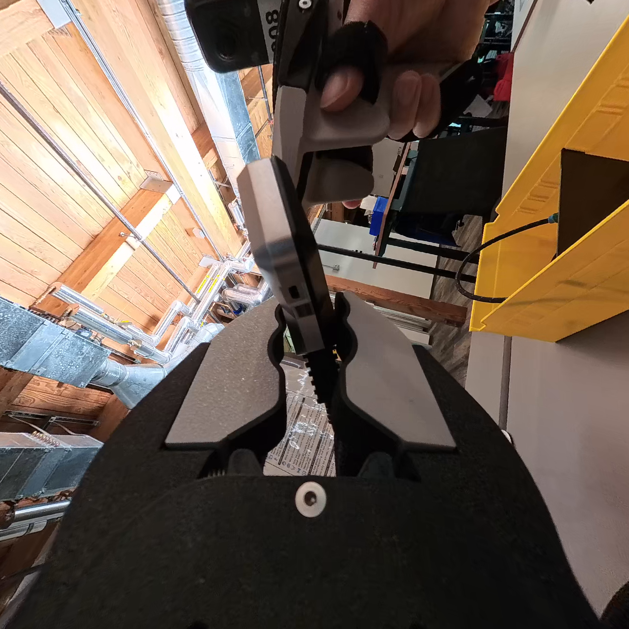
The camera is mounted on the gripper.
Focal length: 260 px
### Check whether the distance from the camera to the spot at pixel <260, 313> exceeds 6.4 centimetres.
Yes

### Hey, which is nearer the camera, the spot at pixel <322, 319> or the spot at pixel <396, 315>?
Closer: the spot at pixel <322, 319>

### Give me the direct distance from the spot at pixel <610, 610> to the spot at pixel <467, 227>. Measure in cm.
467.2 centimetres or so.

